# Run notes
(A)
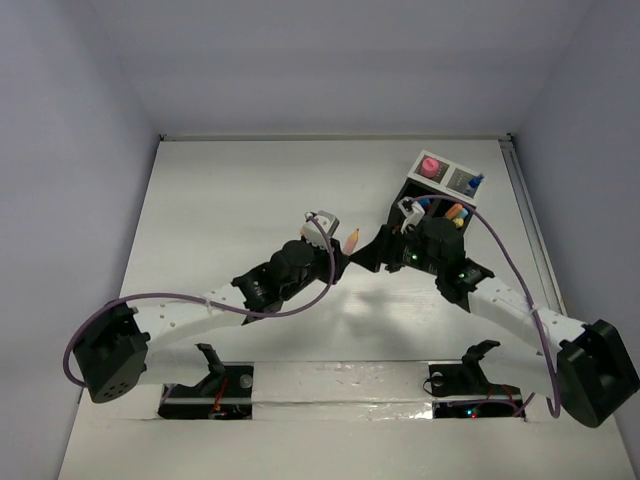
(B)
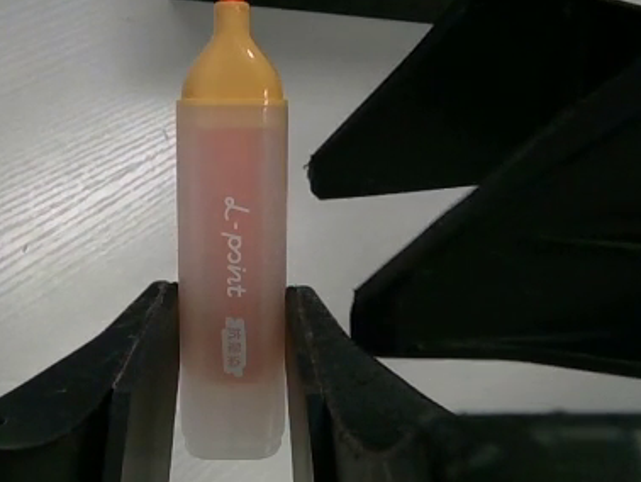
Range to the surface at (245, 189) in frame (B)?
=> The camera is 13.4 centimeters from the surface at (245, 189) in frame (B).
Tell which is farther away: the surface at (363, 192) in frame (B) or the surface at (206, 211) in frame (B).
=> The surface at (363, 192) in frame (B) is the more distant one.
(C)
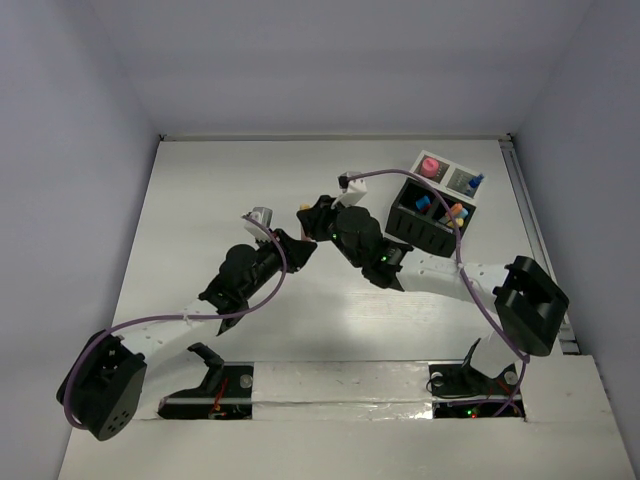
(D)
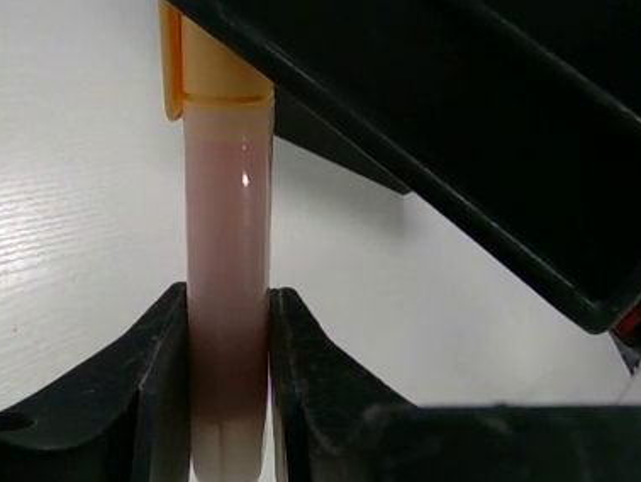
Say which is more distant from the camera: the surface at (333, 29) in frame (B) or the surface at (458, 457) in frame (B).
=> The surface at (333, 29) in frame (B), it's more distant.
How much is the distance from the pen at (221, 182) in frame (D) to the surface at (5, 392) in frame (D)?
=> roughly 19.3 centimeters
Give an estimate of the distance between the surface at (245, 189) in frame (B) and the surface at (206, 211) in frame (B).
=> Around 0.9 centimeters.
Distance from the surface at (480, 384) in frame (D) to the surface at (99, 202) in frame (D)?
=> Straight line: 31.6 centimeters.
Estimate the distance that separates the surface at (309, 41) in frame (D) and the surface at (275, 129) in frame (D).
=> Just about 34.7 centimeters.
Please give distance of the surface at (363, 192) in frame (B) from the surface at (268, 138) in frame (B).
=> Approximately 6.2 centimeters.
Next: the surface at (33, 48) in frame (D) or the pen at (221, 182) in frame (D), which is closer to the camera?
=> The pen at (221, 182) in frame (D).
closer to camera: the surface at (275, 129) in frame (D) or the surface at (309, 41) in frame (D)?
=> The surface at (309, 41) in frame (D) is nearer.
